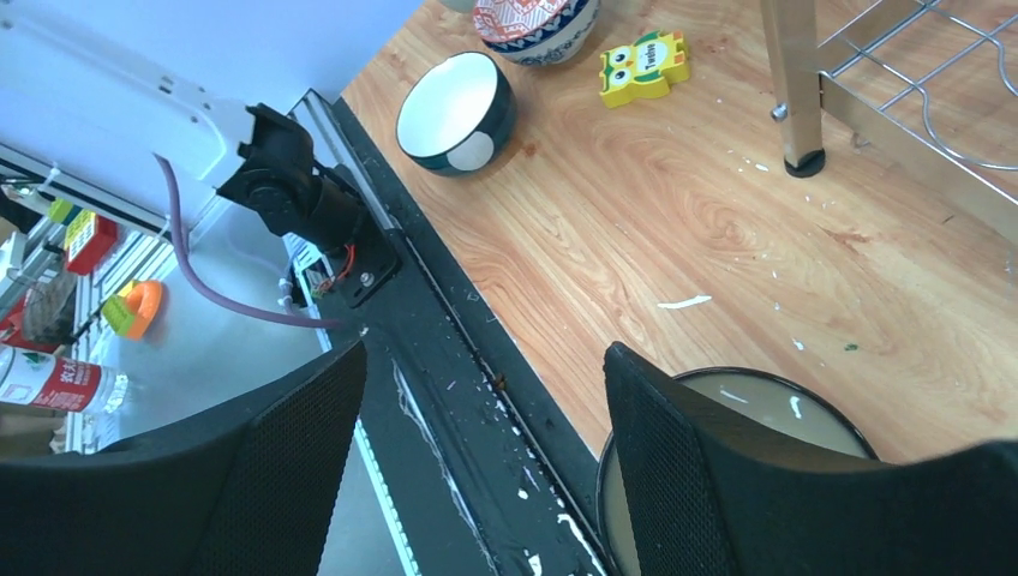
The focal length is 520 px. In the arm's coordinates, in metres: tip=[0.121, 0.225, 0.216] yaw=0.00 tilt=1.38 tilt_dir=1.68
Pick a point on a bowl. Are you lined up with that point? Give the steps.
Bowl: pixel (457, 113)
Going straight down, the gripper lands at: (669, 456)
Error right in the picture ≈ -0.144 m
Error up in the picture ≈ 0.320 m
Picture right, in the arm's axes = (cos(yaw), sin(yaw)) = (cos(0.00), sin(0.00)) = (1.000, 0.000)
Picture up, in the arm's axes = (-sin(yaw), cos(yaw)) = (0.000, 1.000)
Move = error right × picture right + error up × picture up = -0.144 × (1.000, 0.000) + 0.320 × (0.000, 1.000) = (-0.144, 0.320) m
Target = tip + move = (0.121, 0.225) + (-0.144, 0.320) = (-0.023, 0.545) m
Length of the move = √((-0.144)² + 0.320²) = 0.351 m
Lined up (within 0.02 m)? 0.351 ≥ 0.02, so no
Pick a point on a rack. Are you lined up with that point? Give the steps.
Rack: pixel (917, 51)
Going straight down, the gripper lands at: (669, 456)
Error right in the picture ≈ 0.191 m
Error up in the picture ≈ 0.227 m
Picture right, in the arm's axes = (cos(yaw), sin(yaw)) = (cos(0.00), sin(0.00)) = (1.000, 0.000)
Picture up, in the arm's axes = (-sin(yaw), cos(yaw)) = (0.000, 1.000)
Move = error right × picture right + error up × picture up = 0.191 × (1.000, 0.000) + 0.227 × (0.000, 1.000) = (0.191, 0.227) m
Target = tip + move = (0.121, 0.225) + (0.191, 0.227) = (0.312, 0.452) m
Length of the move = √(0.191² + 0.227²) = 0.297 m
Lined up (within 0.02 m)? 0.297 ≥ 0.02, so no
